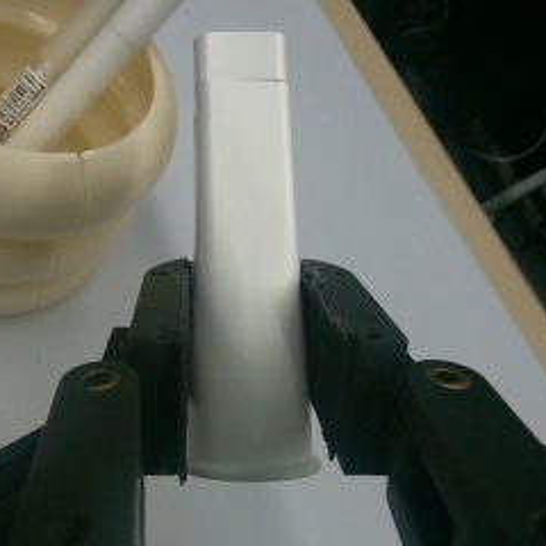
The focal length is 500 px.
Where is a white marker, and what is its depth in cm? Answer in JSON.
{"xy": [123, 37], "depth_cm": 15.0}
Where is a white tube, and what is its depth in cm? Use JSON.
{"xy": [251, 442], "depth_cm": 8.6}
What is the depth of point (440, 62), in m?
1.580
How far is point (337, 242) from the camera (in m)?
0.313
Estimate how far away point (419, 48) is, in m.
1.628
